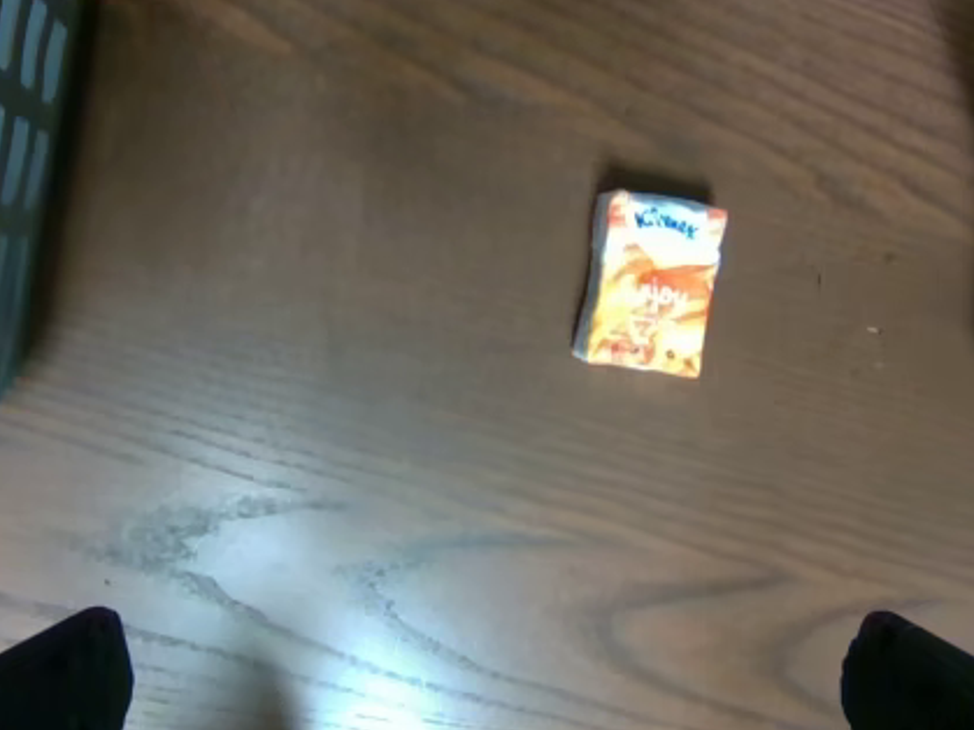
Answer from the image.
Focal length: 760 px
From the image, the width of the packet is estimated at 5 cm.
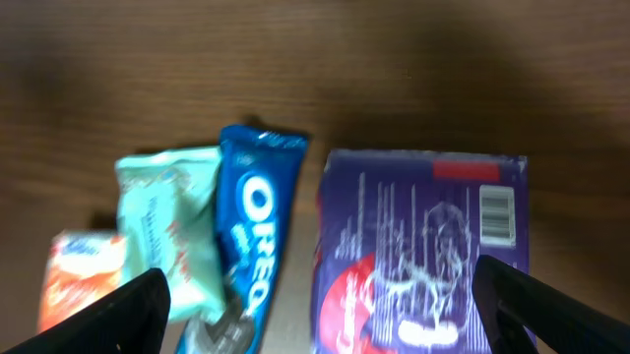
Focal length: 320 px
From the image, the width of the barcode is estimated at 2 cm.
